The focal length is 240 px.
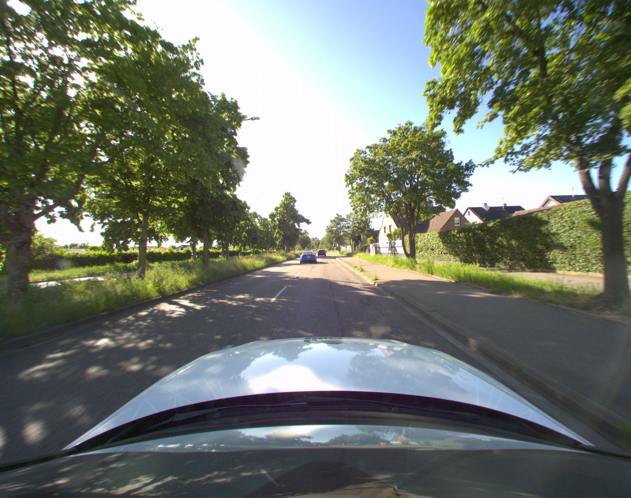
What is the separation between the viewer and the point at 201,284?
418 inches

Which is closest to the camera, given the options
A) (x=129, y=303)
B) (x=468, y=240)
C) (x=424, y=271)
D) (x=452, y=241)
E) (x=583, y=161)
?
(x=583, y=161)

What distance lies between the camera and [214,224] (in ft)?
46.3

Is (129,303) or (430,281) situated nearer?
(129,303)

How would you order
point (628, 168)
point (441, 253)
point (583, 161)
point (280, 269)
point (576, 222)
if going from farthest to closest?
point (280, 269) → point (441, 253) → point (576, 222) → point (583, 161) → point (628, 168)

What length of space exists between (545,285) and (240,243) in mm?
54547

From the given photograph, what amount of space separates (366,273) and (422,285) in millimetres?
4752

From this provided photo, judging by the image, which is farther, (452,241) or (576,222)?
(452,241)

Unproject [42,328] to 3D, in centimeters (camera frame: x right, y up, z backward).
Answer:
(-536, -154, -457)

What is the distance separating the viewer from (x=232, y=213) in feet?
44.5

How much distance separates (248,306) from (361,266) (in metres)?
12.6

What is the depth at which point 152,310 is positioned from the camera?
6522 millimetres

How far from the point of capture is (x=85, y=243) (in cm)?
5110

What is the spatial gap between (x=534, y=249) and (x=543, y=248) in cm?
34

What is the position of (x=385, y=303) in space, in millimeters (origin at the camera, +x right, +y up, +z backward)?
(1821, -1544, -6600)

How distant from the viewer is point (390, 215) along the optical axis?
51.9 ft

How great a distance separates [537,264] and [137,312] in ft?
46.3

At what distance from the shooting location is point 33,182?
555cm

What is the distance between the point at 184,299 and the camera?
25.8 feet

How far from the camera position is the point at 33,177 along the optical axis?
553 cm

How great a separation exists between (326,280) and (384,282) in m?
3.08

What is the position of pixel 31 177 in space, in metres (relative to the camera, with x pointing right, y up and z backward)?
(-6.30, 1.52, -5.15)

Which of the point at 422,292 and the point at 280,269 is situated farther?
the point at 280,269
